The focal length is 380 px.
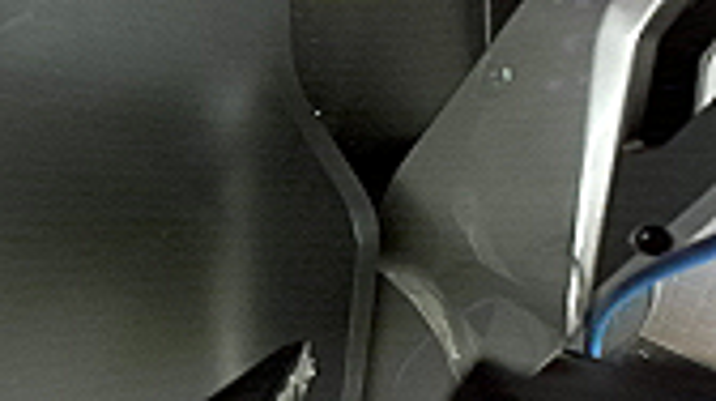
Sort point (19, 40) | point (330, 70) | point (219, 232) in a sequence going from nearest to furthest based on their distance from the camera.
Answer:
point (19, 40)
point (219, 232)
point (330, 70)

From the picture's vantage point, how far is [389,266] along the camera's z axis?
0.141m

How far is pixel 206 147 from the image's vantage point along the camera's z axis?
12.9cm

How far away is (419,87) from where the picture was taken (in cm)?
23.7

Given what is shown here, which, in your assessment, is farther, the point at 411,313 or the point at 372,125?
the point at 372,125

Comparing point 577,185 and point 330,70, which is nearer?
point 577,185

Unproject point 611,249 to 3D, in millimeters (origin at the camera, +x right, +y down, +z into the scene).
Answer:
(71, 11, 105)

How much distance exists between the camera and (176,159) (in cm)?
12.5

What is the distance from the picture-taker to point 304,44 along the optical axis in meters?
0.181

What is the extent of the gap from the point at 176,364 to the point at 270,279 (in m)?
0.046

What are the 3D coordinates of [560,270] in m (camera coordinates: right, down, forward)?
(0.059, 0.017, 0.108)

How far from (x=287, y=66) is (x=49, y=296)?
0.106m

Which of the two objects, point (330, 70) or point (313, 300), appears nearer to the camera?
point (313, 300)

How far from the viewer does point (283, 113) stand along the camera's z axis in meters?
0.135

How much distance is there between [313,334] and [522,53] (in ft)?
0.385

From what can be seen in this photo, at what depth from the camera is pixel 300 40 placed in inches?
7.05

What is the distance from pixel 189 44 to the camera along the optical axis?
0.393ft

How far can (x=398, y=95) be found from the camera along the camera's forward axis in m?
0.226

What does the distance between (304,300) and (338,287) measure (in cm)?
1.5

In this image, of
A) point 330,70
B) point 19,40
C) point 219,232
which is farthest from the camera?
point 330,70

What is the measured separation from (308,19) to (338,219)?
0.351ft

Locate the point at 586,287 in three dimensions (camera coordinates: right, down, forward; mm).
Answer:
(65, 22, 107)

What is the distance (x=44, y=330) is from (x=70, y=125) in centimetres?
6.1
